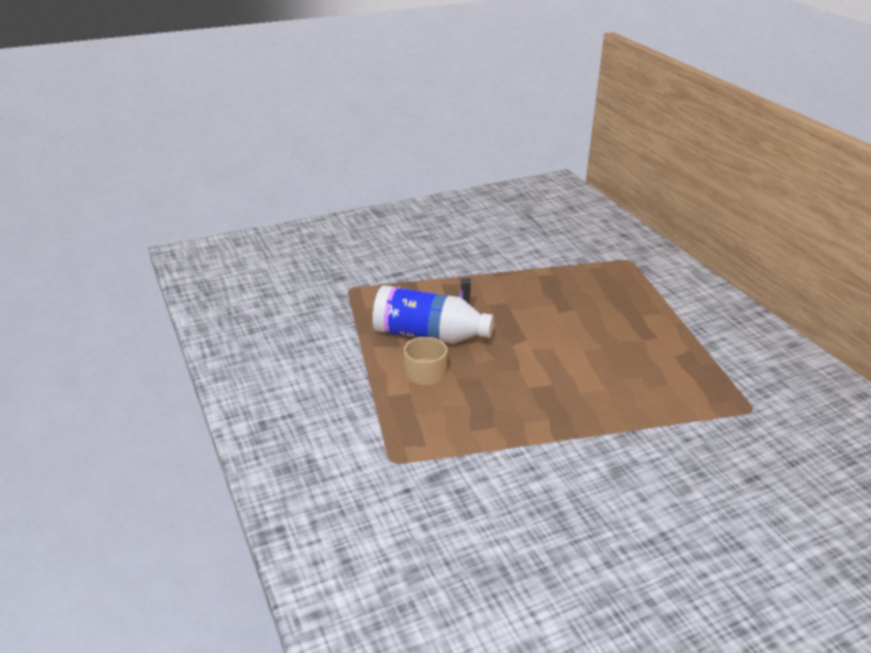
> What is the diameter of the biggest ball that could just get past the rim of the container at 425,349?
5 centimetres
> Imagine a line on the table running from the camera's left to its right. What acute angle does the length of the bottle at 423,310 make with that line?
16 deg
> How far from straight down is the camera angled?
55 deg
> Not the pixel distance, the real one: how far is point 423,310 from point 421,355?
6 centimetres
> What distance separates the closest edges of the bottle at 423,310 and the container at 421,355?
2 centimetres
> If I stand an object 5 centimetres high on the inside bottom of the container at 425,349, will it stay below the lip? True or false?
false
